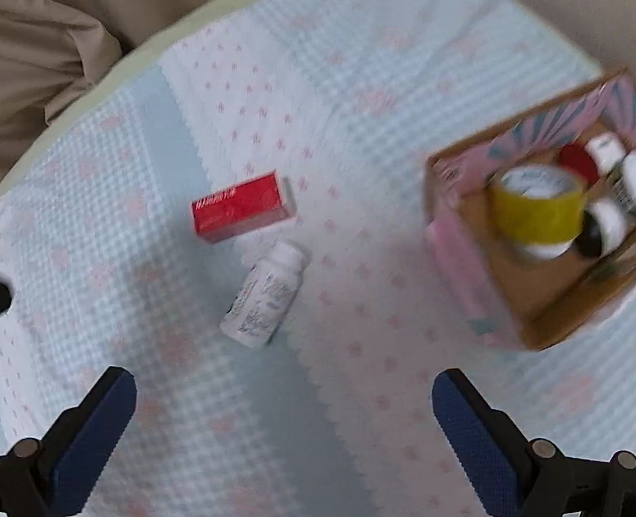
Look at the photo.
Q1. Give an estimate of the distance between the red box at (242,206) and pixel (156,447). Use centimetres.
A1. Going straight from the red box at (242,206) to pixel (156,447) covers 29.8 centimetres.

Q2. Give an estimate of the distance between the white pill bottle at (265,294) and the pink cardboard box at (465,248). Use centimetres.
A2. Going straight from the white pill bottle at (265,294) to the pink cardboard box at (465,248) covers 18.4 centimetres.

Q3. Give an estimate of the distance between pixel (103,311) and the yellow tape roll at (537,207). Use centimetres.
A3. Going straight from pixel (103,311) to the yellow tape roll at (537,207) covers 50.1 centimetres.

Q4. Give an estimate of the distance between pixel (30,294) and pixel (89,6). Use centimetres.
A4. Going straight from pixel (30,294) to pixel (89,6) covers 55.7 centimetres.

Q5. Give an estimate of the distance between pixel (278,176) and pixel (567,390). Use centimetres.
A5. Going straight from pixel (278,176) to pixel (567,390) covers 38.9 centimetres.

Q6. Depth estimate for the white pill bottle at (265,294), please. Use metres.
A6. The white pill bottle at (265,294) lies at roughly 0.328 metres from the camera.

